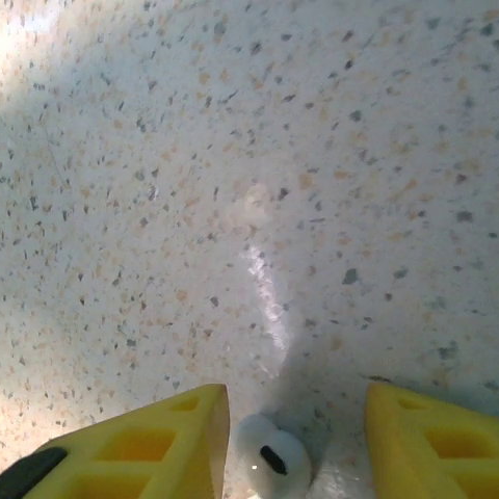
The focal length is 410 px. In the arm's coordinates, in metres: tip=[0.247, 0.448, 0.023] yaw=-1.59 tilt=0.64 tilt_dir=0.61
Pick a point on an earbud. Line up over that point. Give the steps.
Earbud: pixel (276, 462)
Going straight down, the gripper lands at: (312, 393)
Error right in the picture ≈ -0.007 m
Error up in the picture ≈ -0.015 m
Picture right, in the arm's axes = (cos(yaw), sin(yaw)) = (cos(-1.59), sin(-1.59)) = (-0.019, -1.000)
Picture up, in the arm's axes = (-sin(yaw), cos(yaw)) = (1.000, -0.019)
Move = error right × picture right + error up × picture up = -0.007 × (-0.019, -1.000) + (-0.015) × (1.000, -0.019) = (-0.015, 0.007) m
New position = tip + move = (0.247, 0.448) + (-0.015, 0.007) = (0.232, 0.455) m
Distance to move = √((-0.015)² + 0.007²) = 0.017 m
Already lined up (within 0.02 m)? 0.017 < 0.02, so yes
